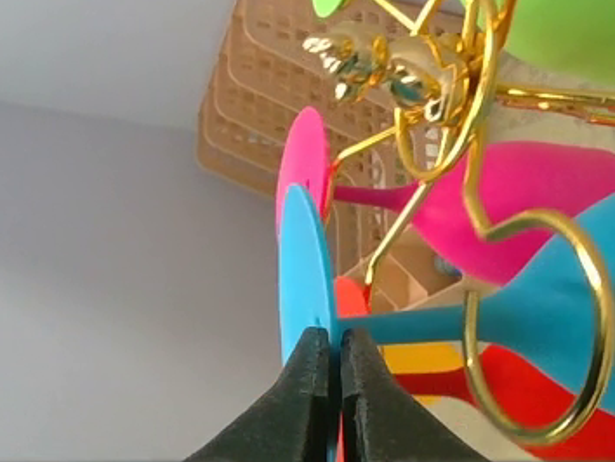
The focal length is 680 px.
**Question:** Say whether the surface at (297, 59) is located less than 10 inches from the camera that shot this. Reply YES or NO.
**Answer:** NO.

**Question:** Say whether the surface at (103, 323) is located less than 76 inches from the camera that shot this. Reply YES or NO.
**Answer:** YES.

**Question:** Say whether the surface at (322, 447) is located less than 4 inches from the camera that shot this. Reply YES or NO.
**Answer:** YES.

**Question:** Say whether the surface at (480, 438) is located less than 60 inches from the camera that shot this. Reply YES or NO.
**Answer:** YES.

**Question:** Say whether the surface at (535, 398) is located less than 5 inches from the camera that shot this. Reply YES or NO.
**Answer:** NO.

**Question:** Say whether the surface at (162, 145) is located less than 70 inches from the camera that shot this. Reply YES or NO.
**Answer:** YES.

